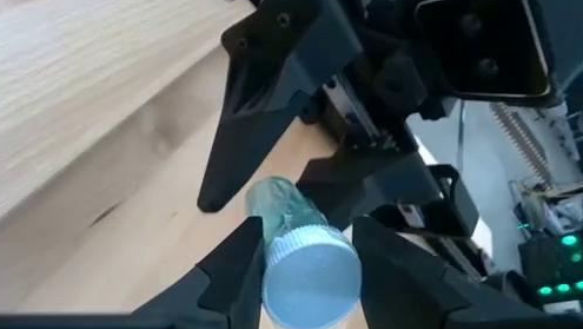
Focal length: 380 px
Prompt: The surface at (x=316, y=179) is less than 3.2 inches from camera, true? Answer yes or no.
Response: no

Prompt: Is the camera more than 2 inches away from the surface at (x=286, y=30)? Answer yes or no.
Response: yes

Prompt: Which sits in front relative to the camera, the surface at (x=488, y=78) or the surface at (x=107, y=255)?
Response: the surface at (x=488, y=78)

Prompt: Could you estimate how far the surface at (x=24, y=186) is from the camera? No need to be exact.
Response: 8 inches

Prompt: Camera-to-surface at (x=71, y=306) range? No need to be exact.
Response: 9 inches

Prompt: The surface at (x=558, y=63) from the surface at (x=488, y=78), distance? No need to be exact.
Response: 1 inch

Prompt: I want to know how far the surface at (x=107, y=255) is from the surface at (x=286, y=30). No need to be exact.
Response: 8 inches

